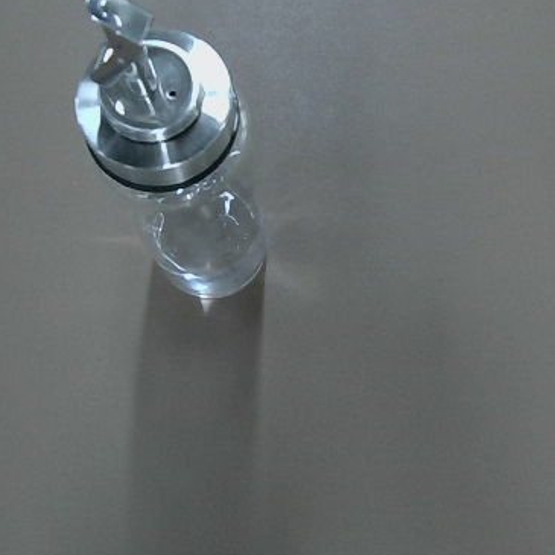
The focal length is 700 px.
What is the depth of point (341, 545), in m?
0.338
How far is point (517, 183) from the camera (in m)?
0.384
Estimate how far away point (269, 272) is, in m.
0.377
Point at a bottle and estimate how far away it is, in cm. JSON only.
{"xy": [160, 114], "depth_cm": 21.8}
